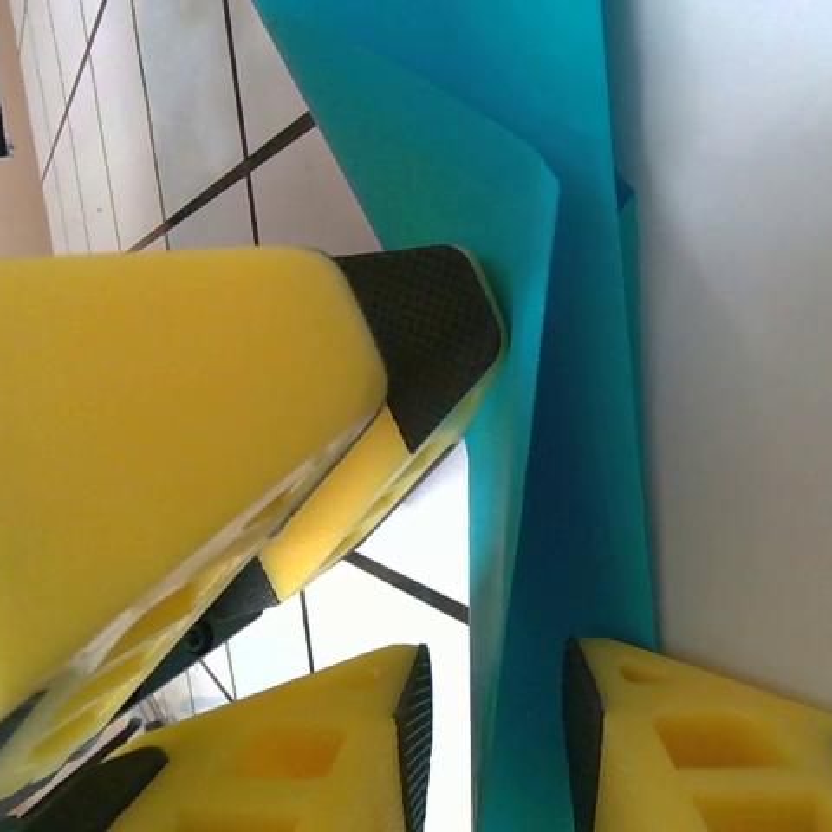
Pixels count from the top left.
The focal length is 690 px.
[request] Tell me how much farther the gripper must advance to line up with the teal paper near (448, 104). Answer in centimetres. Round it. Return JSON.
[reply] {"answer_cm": 3}
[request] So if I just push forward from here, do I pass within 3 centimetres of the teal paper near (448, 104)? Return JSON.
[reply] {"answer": false}
